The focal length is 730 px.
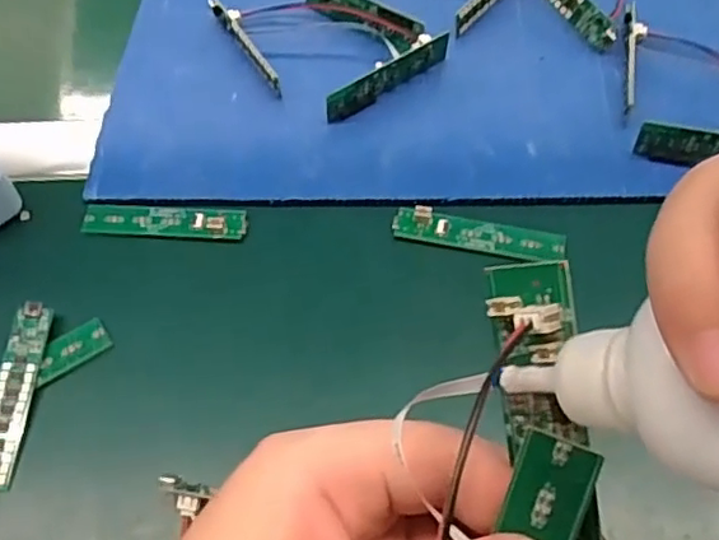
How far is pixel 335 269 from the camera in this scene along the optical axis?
1.195 ft

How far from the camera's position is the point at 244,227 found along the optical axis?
37.3cm

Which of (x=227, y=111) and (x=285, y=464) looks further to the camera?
(x=227, y=111)

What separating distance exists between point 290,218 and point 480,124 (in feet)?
0.385

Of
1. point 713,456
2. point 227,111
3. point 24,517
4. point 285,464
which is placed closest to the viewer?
point 713,456

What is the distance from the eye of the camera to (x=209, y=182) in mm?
385

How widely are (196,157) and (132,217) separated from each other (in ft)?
0.156

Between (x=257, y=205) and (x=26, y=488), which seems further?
(x=257, y=205)

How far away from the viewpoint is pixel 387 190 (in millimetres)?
380

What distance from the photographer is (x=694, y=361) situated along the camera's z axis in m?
0.113

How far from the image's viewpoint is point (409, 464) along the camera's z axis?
168mm

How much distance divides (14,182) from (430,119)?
225 millimetres

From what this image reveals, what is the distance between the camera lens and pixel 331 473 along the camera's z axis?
0.164m

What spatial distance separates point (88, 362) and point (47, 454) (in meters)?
0.043

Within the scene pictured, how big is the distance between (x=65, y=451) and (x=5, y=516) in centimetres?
3.4

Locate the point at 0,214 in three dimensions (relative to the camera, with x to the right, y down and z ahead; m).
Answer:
(-0.183, -0.028, 0.371)

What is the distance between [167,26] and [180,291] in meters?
0.187

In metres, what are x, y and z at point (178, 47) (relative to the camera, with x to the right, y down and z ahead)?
(-0.109, -0.134, 0.439)

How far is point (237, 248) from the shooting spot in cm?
36.9

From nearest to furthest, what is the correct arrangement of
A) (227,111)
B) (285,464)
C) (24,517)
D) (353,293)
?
1. (285,464)
2. (24,517)
3. (353,293)
4. (227,111)

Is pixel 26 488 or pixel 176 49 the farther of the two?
pixel 176 49

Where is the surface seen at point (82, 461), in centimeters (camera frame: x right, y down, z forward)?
(-12.3, 8.5, 32.2)

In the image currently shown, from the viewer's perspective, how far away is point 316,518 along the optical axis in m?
0.159
